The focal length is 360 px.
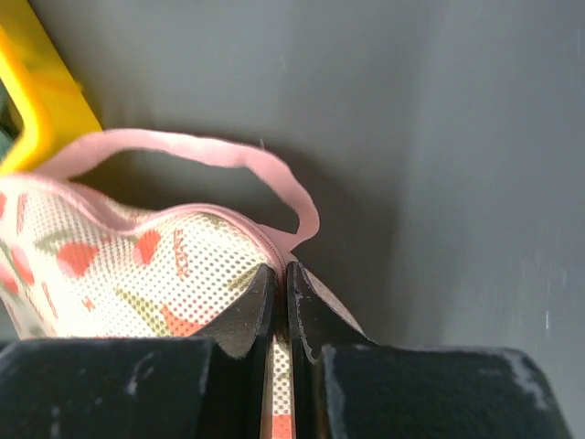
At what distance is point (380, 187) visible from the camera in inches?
7.84

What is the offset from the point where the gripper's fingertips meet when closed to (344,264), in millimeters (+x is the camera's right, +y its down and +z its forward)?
(34, 5, 64)

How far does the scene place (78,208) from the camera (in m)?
0.20

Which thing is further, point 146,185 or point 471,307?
point 146,185

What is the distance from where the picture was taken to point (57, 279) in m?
0.19

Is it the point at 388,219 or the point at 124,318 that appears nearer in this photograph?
the point at 124,318

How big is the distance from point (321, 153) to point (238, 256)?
3.45 inches

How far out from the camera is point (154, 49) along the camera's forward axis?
245mm

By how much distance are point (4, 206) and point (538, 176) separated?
28.6 centimetres

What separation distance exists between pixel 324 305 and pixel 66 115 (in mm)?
234

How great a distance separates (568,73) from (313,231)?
0.476 ft

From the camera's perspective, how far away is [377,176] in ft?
0.65

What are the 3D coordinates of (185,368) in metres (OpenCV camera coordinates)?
(-0.010, 0.013, 0.032)

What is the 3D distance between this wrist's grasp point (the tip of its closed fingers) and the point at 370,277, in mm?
78

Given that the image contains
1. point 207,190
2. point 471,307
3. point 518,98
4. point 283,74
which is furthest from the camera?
point 207,190

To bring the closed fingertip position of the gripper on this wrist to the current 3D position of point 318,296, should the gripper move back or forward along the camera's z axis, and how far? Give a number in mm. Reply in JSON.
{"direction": "back", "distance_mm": 45}

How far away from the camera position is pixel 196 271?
16.1 centimetres

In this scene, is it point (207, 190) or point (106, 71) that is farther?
point (106, 71)

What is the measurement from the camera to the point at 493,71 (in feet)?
0.56

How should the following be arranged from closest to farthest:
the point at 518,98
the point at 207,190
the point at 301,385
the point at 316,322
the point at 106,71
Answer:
the point at 301,385 → the point at 316,322 → the point at 518,98 → the point at 207,190 → the point at 106,71

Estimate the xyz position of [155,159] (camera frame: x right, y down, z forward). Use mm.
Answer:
(-98, -45, 256)

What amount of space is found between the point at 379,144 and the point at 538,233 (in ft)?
0.30

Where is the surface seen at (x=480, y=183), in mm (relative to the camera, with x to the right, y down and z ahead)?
(95, -20, 180)

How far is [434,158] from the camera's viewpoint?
18.6 centimetres

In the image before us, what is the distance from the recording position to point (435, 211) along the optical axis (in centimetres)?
19.0

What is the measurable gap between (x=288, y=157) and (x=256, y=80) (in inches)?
2.03

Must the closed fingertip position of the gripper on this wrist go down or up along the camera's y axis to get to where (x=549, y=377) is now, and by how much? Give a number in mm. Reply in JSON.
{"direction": "down", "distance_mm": 58}
